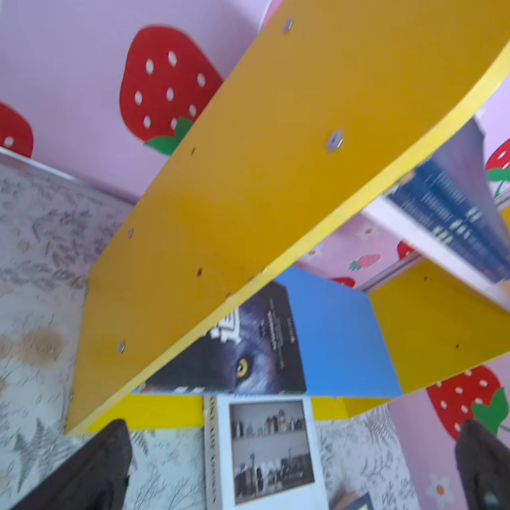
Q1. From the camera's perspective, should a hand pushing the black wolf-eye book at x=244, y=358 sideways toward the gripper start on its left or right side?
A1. Left.

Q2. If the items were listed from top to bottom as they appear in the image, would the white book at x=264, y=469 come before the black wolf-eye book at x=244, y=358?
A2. No.

